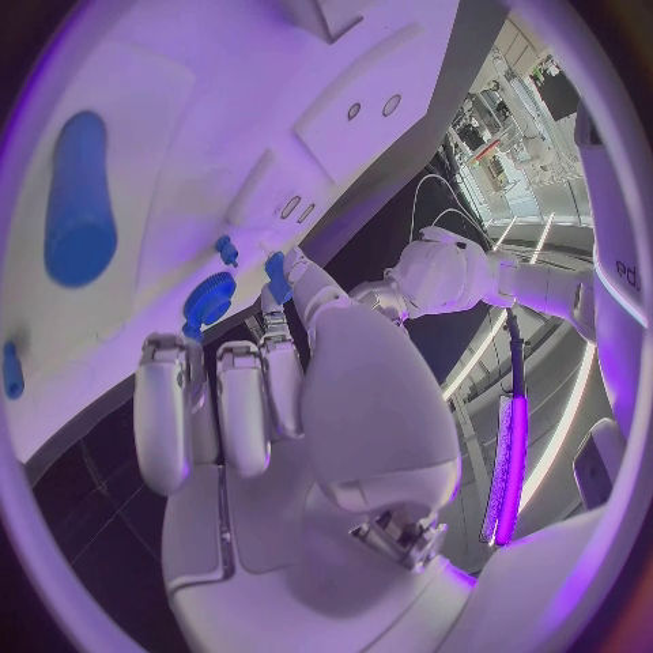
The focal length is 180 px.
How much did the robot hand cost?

I can't tell the robot hand's cost from the photo.

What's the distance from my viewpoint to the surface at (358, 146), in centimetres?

15 centimeters

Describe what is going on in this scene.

A white robot hand is reaching toward a pale work surface and holding a small blue part between its fingertips. Several other blue parts lie on the surface, which also has panels with slots and holes. A second robot arm and a room with bright strips of light can be seen in the background.

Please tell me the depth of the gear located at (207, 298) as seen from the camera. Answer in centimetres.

16 centimeters

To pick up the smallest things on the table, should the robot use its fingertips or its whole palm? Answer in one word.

Fingertips

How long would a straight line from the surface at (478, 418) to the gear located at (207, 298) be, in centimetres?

348 centimeters

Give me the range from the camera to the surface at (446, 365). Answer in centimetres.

120 centimeters

